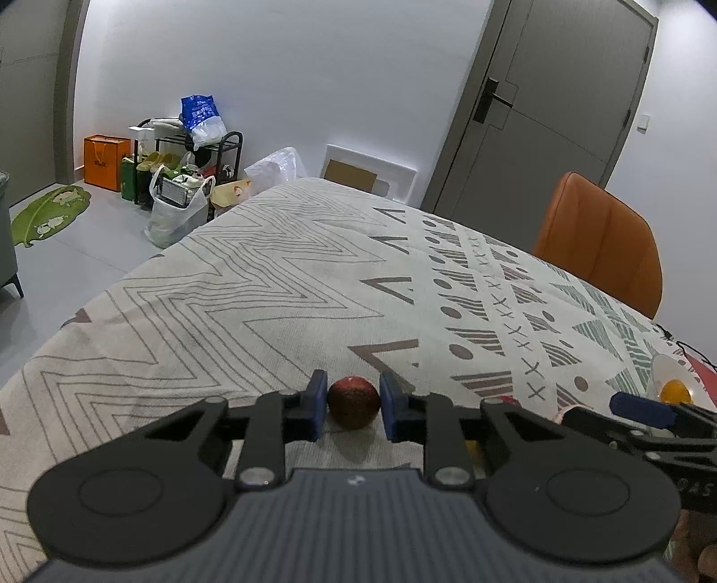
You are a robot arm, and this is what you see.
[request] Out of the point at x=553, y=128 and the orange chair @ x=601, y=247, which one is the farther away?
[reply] The point at x=553, y=128.
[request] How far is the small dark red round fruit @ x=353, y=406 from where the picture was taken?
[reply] 14.1 cm.
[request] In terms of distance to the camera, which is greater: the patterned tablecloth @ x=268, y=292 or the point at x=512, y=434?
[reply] The patterned tablecloth @ x=268, y=292.
